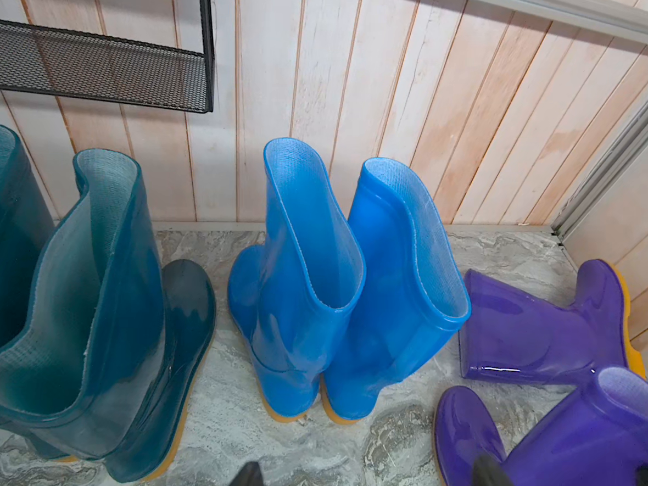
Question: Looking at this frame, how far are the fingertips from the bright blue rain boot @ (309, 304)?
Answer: 15 cm

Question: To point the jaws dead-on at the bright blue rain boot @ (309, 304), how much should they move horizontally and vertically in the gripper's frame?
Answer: left: 4 cm; down: 4 cm

